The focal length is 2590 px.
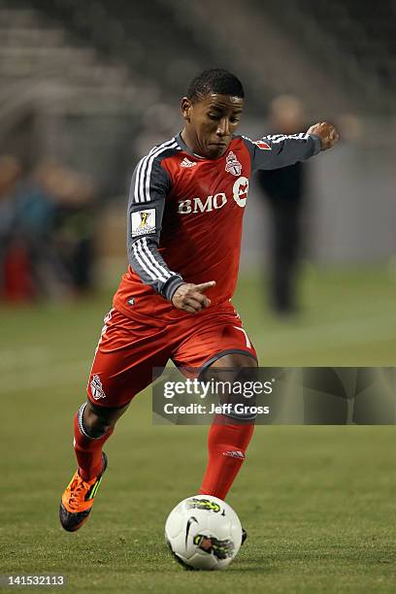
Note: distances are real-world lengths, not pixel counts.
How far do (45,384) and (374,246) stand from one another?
34.5 meters

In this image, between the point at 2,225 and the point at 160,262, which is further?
the point at 2,225

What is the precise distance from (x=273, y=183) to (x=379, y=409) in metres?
21.4

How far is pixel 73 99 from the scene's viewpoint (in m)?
56.9

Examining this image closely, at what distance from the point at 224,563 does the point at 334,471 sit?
22.4 ft

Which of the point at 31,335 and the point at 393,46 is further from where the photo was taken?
the point at 393,46

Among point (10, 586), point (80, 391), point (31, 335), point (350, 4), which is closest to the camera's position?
point (10, 586)

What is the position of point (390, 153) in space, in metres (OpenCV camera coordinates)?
(4.48, -3.33, 60.34)

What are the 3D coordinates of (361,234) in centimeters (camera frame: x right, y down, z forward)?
(383, -147, 6084)

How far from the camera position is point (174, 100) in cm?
5922

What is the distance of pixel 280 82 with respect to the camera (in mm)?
58125

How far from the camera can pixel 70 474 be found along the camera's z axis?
1809cm

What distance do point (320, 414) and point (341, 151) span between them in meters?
45.0

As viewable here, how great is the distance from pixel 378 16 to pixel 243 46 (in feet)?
12.8

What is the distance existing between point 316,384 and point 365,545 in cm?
338

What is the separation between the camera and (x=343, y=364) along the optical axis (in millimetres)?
28734

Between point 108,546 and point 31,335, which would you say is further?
point 31,335

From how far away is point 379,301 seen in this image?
4372cm

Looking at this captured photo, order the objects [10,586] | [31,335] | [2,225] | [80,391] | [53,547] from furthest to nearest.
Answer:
[2,225] → [31,335] → [80,391] → [53,547] → [10,586]

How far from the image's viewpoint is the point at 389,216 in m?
60.6

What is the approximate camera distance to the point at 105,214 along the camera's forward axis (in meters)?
58.3

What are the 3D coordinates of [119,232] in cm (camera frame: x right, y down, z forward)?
(-178, -147, 5919)

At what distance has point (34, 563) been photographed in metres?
11.6
